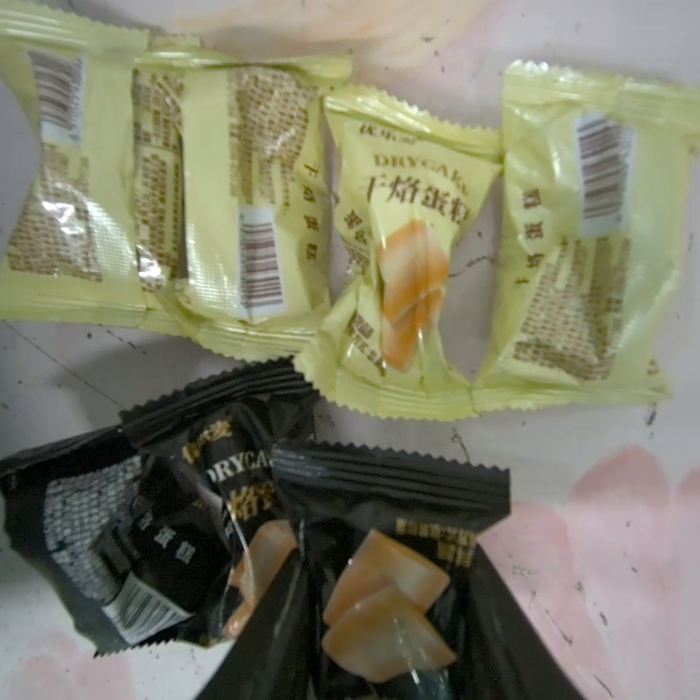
The gripper tips — how far from the black packet at <208, 429>? Use inches. Round it.
Answer: approximately 2 inches
